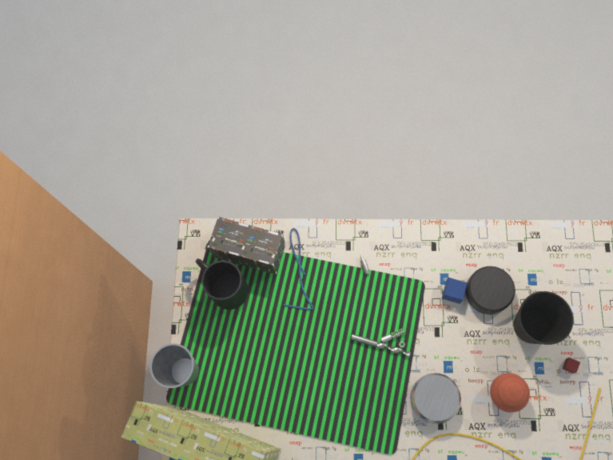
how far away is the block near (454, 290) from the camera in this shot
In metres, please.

The camera is 1.24 m from the block near (454, 290).

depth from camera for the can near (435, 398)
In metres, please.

I'd say 1.19 m.

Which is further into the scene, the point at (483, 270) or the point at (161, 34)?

The point at (161, 34) is the farther one.

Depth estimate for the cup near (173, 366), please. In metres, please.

About 1.25 m.

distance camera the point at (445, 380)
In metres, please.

It's about 1.19 m away.

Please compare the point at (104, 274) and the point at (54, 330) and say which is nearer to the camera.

the point at (54, 330)

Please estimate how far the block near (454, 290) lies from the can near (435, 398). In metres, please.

Around 0.19 m.

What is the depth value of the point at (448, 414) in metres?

Somewhere near 1.18 m.

